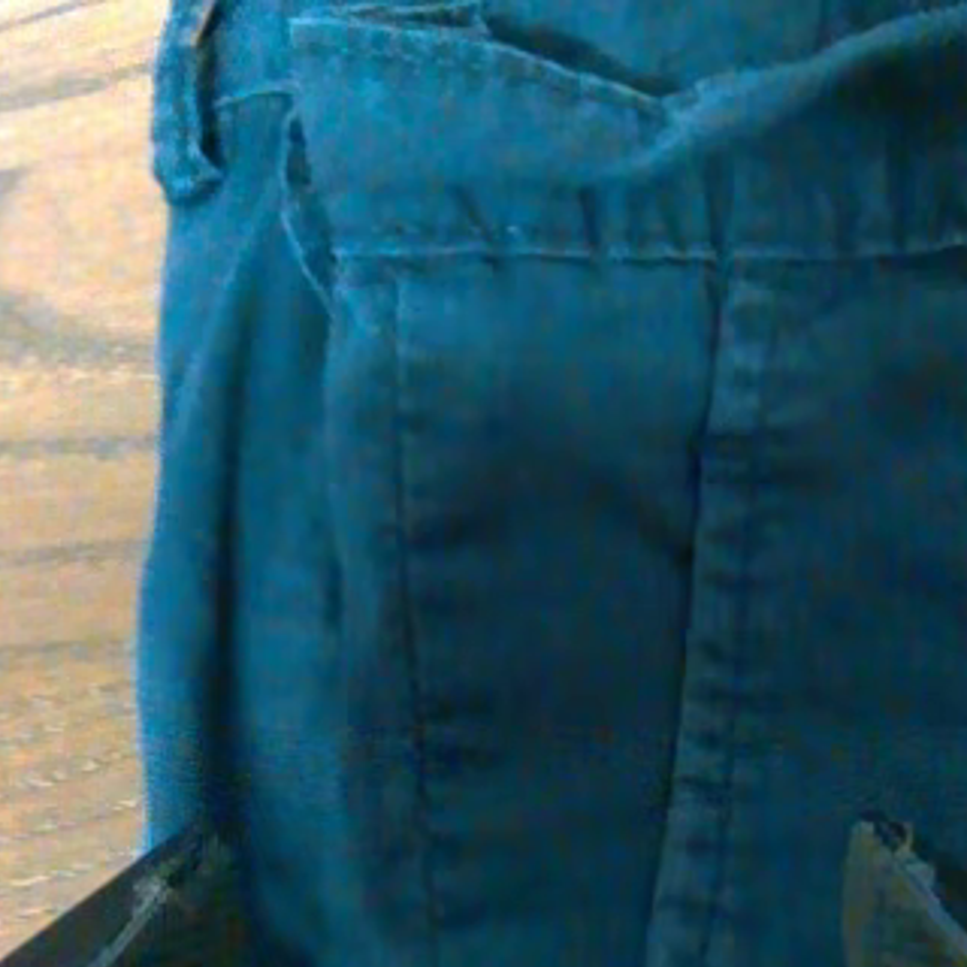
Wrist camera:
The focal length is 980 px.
remaining stroke from fingertips to the fabric at (832,439)	1.1 in
horizontal and vertical end effector correction for the fabric at (832,439)	right by 1.3 in / up by 1.5 in
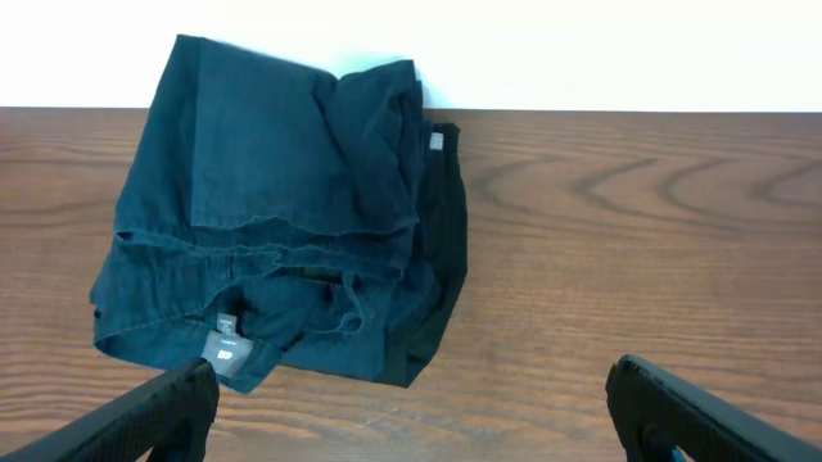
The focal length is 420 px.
remaining stroke from fingertips to the small white label at (438,139)	13.5 in
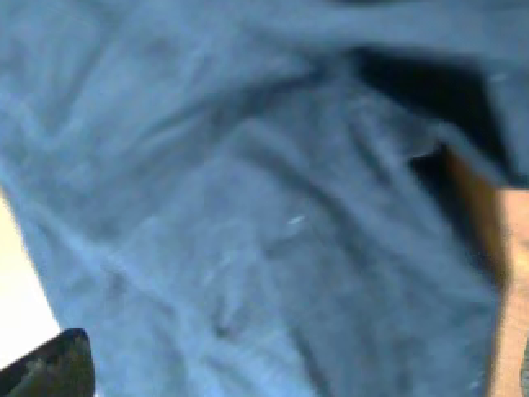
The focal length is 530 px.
remaining stroke from fingertips to the fabric at (198,53)	7.7 in
